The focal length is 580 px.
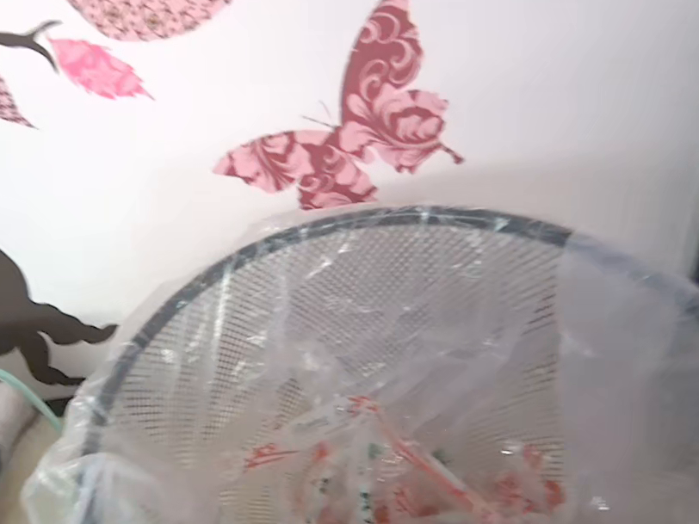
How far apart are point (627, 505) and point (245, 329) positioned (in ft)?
0.57

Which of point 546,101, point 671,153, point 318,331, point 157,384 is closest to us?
point 157,384

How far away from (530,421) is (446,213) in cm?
10.5

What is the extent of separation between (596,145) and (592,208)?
55mm

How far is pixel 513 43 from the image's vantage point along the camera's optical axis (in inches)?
18.61

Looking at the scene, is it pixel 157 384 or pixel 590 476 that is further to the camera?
pixel 590 476

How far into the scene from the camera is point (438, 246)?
0.32m

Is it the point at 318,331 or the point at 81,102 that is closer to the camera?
the point at 318,331

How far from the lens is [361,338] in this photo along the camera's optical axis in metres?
0.34

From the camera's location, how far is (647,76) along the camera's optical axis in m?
0.51

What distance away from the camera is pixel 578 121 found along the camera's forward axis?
520mm

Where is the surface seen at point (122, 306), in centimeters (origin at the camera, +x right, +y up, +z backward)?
(-22.3, -3.9, -54.6)

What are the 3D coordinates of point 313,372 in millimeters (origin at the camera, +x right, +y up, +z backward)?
(-21, -58, -334)

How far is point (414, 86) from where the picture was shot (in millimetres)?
478

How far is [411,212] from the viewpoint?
1.019ft

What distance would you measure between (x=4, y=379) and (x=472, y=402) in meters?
0.31

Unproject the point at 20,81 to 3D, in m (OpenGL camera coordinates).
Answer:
(-0.244, 0.132, -0.401)

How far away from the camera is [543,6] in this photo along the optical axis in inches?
18.16

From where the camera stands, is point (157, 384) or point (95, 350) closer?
point (157, 384)

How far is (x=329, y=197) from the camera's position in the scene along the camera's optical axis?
20.49 inches

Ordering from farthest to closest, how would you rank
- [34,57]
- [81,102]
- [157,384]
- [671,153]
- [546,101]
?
[671,153] → [546,101] → [81,102] → [34,57] → [157,384]

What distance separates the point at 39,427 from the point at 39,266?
0.17 m

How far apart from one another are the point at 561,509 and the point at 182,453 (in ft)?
0.58
